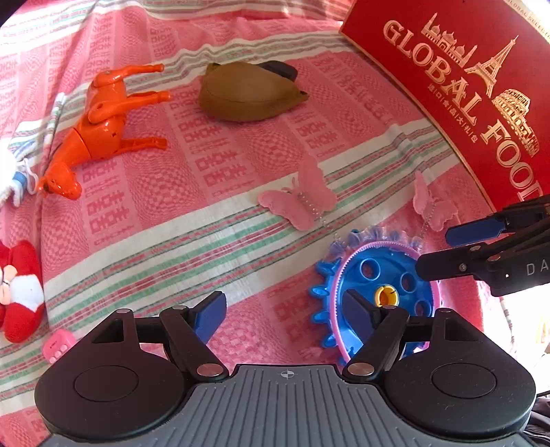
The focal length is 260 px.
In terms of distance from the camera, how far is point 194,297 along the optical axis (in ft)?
0.580

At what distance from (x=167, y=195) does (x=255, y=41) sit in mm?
296

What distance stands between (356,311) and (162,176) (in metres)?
0.190

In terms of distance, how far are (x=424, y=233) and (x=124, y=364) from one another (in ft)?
0.850

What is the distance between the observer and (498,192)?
250mm

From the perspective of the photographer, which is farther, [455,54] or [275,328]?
[455,54]

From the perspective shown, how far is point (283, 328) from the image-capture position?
181 mm

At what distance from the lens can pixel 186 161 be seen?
215 mm

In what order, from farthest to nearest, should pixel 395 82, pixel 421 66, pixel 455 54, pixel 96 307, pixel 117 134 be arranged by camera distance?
pixel 395 82 > pixel 421 66 > pixel 455 54 > pixel 117 134 > pixel 96 307

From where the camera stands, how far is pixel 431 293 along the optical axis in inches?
7.75

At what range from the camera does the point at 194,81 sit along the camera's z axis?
10.04 inches

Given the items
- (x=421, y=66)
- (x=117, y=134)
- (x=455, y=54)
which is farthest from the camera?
(x=421, y=66)

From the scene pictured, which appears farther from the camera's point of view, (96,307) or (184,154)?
(184,154)

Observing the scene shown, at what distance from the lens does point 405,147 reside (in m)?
0.261

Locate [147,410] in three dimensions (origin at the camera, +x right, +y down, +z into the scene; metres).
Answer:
(-0.031, 0.040, 0.041)

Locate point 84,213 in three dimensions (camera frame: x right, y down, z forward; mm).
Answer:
(-177, -18, 174)

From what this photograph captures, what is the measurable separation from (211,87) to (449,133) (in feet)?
1.011

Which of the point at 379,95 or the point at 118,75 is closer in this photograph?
the point at 118,75

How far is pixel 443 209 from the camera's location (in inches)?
9.44

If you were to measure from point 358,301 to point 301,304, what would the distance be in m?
0.080

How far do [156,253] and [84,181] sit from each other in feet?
0.360

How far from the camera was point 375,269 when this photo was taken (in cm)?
20.2

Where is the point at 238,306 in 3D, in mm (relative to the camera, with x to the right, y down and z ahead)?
(-35, 54, 181)
